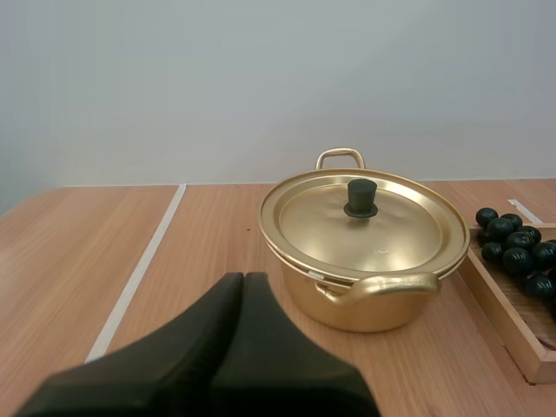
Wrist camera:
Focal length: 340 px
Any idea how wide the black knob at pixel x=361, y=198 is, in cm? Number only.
2.1

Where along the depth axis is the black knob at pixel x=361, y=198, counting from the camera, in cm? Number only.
27.0

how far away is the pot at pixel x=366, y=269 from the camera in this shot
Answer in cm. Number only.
23.4

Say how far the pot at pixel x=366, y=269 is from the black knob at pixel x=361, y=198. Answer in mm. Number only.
63

